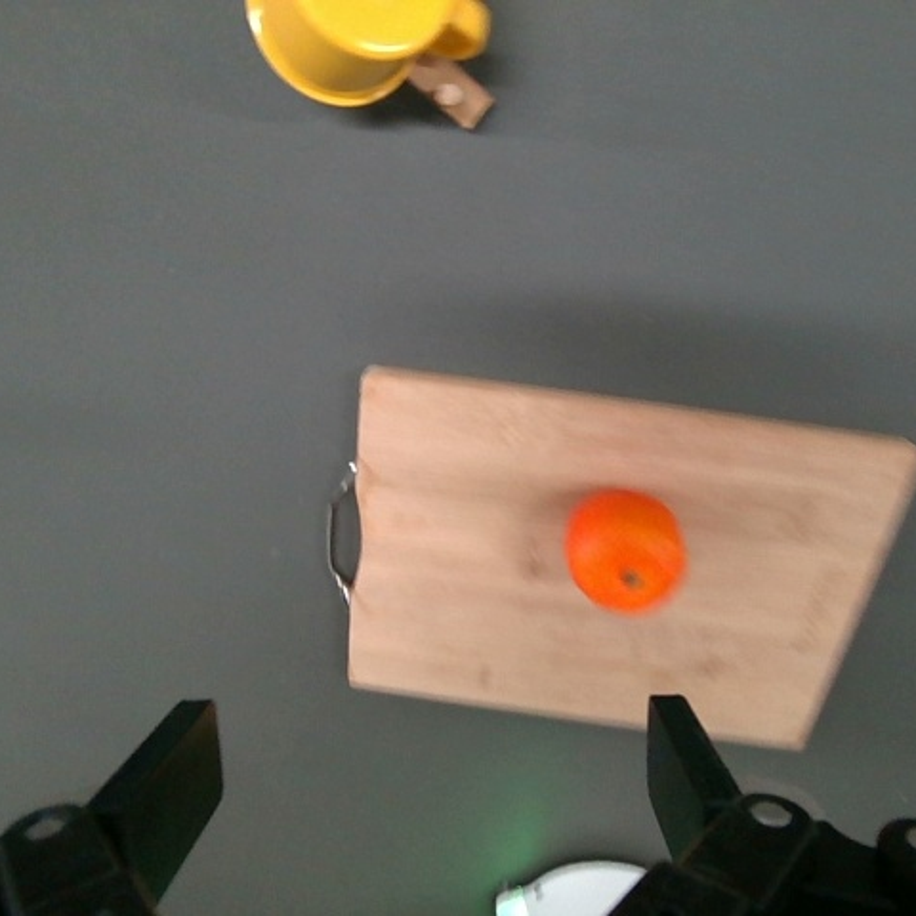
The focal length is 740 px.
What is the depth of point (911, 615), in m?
0.490
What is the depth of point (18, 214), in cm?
41.9
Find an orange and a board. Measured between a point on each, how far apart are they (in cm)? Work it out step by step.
Orange: pixel (626, 562), depth ≈ 41.0 cm
Board: pixel (470, 611), depth ≈ 50.0 cm
Difference in the image plane ≈ 9.9 cm
Depth difference = 50.0 - 41.0 = 9.0 cm
Distance = sqrt(difference in the image plane^2 + depth difference^2) = sqrt(9.9^2 + 9.0^2) = 13.4 cm
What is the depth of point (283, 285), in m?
0.427
